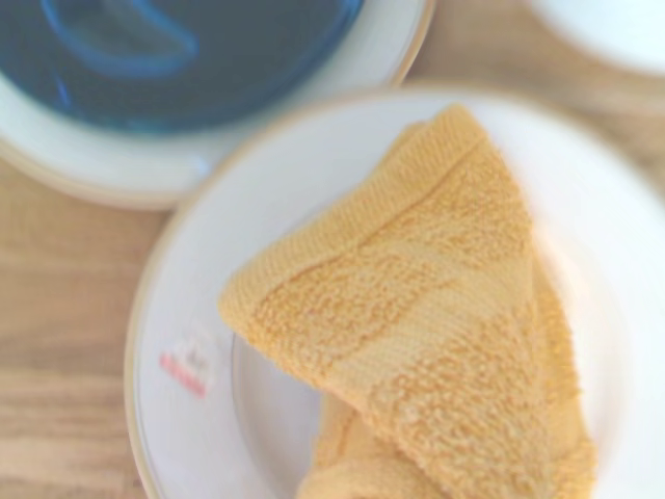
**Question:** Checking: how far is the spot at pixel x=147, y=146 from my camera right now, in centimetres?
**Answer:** 30.1 cm.

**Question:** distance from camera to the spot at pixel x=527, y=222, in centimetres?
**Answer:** 27.5 cm.

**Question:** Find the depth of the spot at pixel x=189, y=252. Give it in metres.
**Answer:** 0.288 m.

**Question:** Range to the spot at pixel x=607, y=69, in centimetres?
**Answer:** 30.4 cm.

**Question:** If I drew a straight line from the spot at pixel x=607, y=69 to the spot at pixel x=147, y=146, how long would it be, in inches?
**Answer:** 8.9 in.

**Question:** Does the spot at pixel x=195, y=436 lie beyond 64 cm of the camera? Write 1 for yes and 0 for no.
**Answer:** 0

